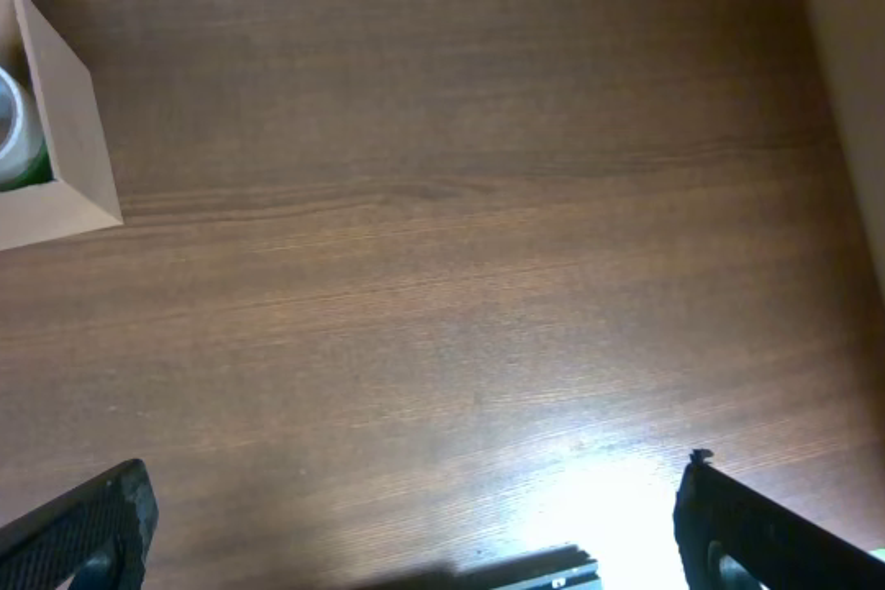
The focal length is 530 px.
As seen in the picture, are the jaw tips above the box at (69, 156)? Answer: no
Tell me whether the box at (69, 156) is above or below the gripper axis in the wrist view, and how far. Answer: up: 0.008 m
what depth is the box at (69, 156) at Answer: 0.353 m
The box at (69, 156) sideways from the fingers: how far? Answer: left: 0.234 m
